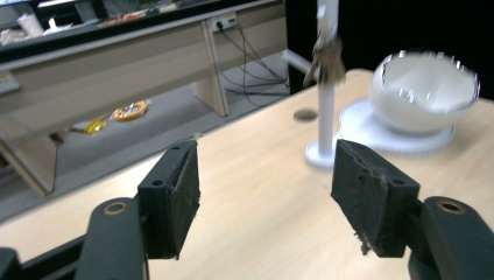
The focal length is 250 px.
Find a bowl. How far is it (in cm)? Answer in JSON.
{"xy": [424, 86], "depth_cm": 40.9}
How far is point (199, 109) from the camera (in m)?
2.03
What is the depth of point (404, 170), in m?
0.36
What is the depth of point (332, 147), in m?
0.39
